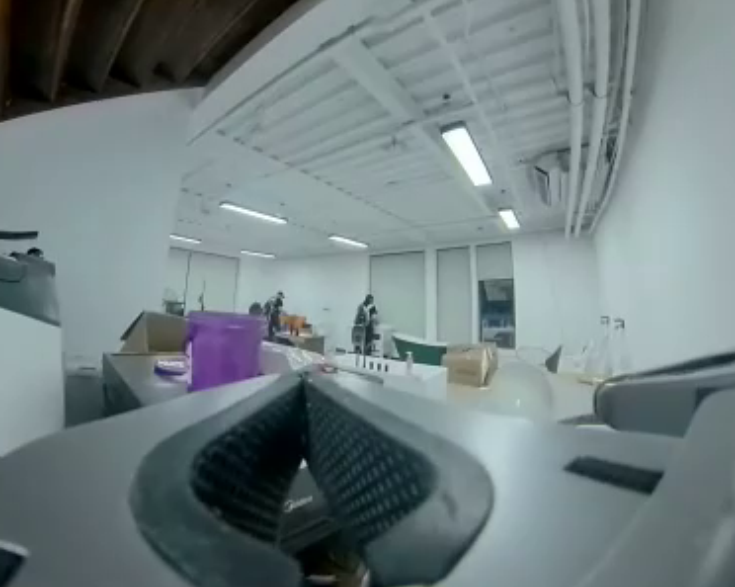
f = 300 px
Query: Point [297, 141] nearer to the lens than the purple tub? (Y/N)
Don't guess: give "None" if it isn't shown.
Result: N.
